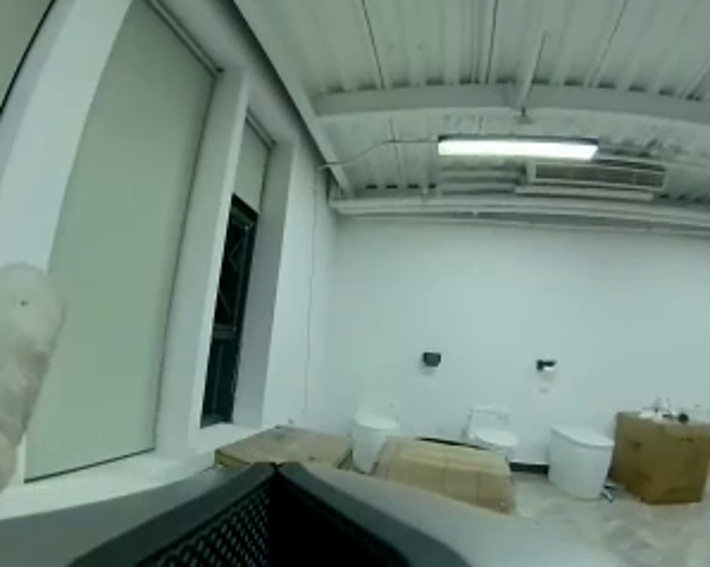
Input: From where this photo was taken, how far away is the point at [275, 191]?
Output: From where the picture was taken, the point at [275, 191] is about 2397mm away.
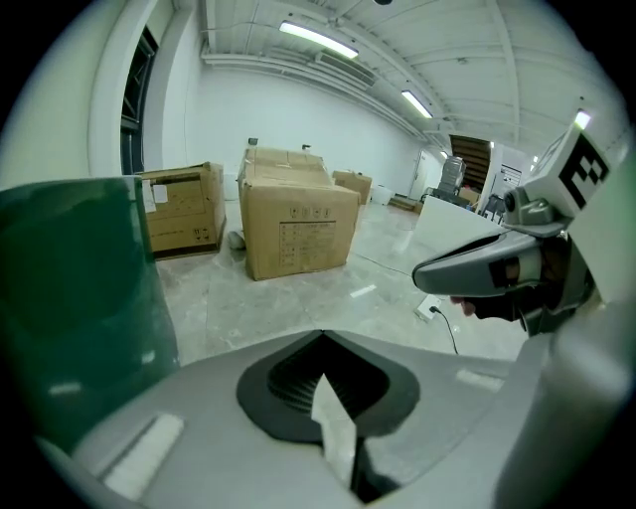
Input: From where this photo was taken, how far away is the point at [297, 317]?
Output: From where the picture was taken, the point at [297, 317] is about 564mm away.
